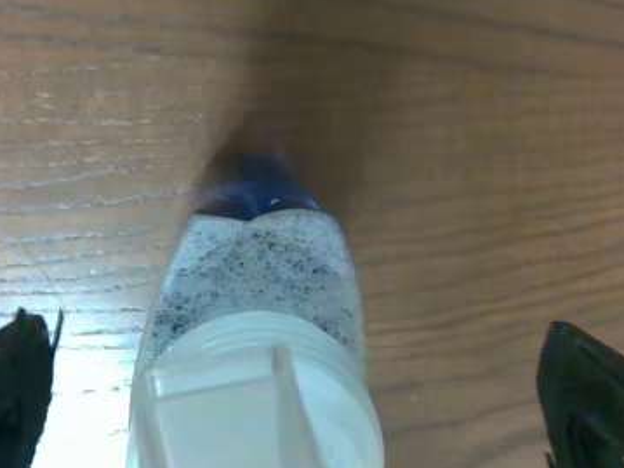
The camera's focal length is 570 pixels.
> In 3D, how far are the fingertips from the bottle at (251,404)? (in millimetres) A rough figure will do. Digits only.
11
